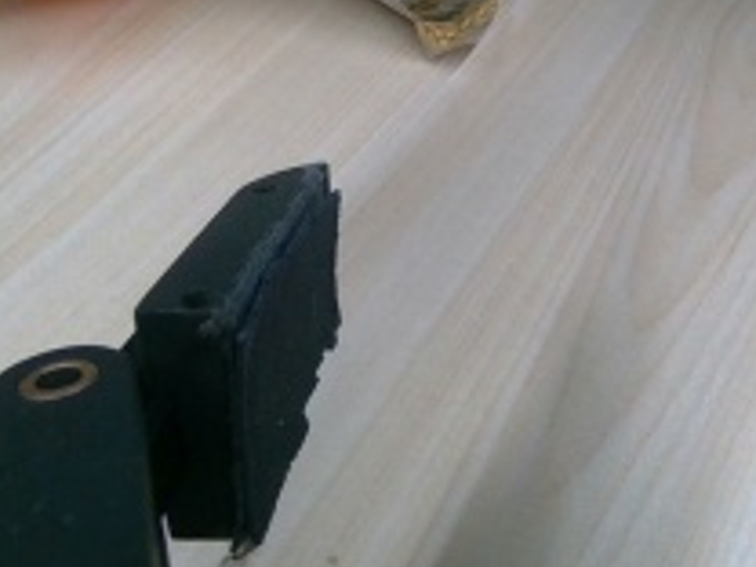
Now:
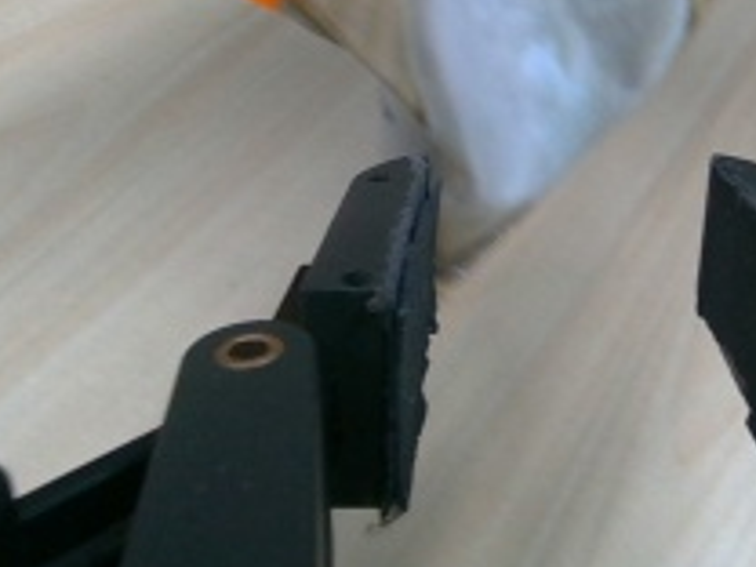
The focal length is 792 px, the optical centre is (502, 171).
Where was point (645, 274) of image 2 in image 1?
[594, 166]
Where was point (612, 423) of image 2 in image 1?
[567, 301]
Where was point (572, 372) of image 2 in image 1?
[526, 258]
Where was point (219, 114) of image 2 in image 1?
[171, 44]
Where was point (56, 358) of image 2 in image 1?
[22, 273]
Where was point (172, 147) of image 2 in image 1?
[126, 77]
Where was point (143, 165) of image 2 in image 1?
[98, 95]
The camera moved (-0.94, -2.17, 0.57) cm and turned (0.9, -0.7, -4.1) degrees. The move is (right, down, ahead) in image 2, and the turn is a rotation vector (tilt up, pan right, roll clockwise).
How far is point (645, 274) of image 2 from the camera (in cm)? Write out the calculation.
Same point in image 1: (594, 166)
Lens distortion: small
Corrected for the turn = (594, 166) rotated by (-0.9, 0.7, 4.1) degrees = (603, 185)
Parallax in y = 185 - 274 = -89 px
Pixels from centre = 185 - 171 = 14 px
Depth = (focal length · move down - pixels from centre · move ahead) / parallax = (792 · (-2.17) - 14 · 0.57) / (-89) = (-1718.64 - 7.98) / (-89) = -1726.62 / (-89) = 19.4 cm
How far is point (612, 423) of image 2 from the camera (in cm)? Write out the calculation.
Same point in image 1: (567, 301)
Lens distortion: small
Corrected for the turn = (567, 301) rotated by (-0.9, 0.7, 4.1) degrees = (567, 319)
Parallax in y = 319 - 423 = -104 px
Pixels from centre = 319 - 171 = 148 px
Depth = (focal length · move down - pixels from centre · move ahead) / parallax = (792 · (-2.17) - 148 · 0.57) / (-104) = (-1718.64 - 84.36) / (-104) = -1803 / (-104) = 17.3 cm
